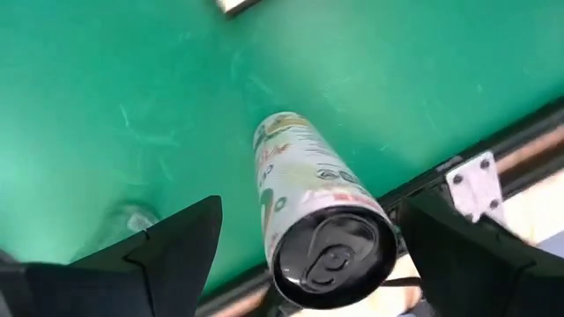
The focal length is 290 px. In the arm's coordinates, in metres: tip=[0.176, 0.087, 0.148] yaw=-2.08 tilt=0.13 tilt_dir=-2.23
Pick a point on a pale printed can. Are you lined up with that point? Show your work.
Pale printed can: at (307, 207)
Spot straight below the gripper: (308, 196)
Error right in the image: about -0.001 m
Error up in the image: about -0.002 m
Image right, in the arm's axes = (cos(yaw), sin(yaw)) = (cos(-2.08), sin(-2.08)) = (-0.487, -0.873)
Image up, in the arm's axes = (-sin(yaw), cos(yaw)) = (0.873, -0.487)
Move = error right * image right + error up * image up = -0.001 * (-0.487, -0.873) + (-0.002) * (0.873, -0.487) = (-0.001, 0.002) m
New position = tip + move = (0.176, 0.087) + (-0.001, 0.002) = (0.175, 0.089) m
Length of the move = sqrt((-0.001)^2 + 0.002^2) = 0.002 m
Lined up (within 0.02 m)? 0.002 < 0.02, so yes
